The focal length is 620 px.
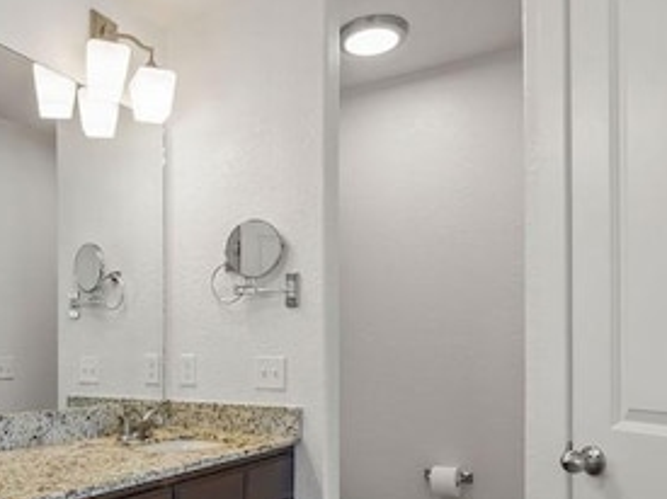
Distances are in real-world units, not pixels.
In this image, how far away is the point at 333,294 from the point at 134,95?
3.18 feet

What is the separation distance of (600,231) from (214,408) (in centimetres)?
129

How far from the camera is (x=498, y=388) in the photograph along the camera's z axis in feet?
8.72

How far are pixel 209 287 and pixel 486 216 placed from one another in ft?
4.01

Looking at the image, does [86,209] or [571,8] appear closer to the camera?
[571,8]

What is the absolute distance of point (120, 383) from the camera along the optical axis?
2076 millimetres

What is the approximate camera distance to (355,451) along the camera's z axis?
2818mm

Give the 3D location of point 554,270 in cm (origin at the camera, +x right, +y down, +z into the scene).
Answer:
(49, 7, 159)

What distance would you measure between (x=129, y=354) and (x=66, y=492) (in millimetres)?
1037

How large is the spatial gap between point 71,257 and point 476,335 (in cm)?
168

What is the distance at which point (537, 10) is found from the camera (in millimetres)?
1741

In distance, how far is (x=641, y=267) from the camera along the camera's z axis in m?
1.41

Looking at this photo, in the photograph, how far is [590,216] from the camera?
1.52 m

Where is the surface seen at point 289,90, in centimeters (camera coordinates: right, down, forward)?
(-18, -51, 222)

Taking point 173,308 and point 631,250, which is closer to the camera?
point 631,250

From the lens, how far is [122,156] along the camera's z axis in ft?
7.23

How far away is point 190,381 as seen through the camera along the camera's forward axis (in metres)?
2.16

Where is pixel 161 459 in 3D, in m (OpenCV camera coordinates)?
(-0.47, 0.57, 1.55)

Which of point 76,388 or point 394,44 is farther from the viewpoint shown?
point 394,44

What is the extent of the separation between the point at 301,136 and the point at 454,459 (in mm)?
1492

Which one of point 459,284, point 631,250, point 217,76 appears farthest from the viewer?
point 459,284

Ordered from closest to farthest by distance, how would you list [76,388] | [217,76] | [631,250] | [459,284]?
[631,250], [76,388], [217,76], [459,284]

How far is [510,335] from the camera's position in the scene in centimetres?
267
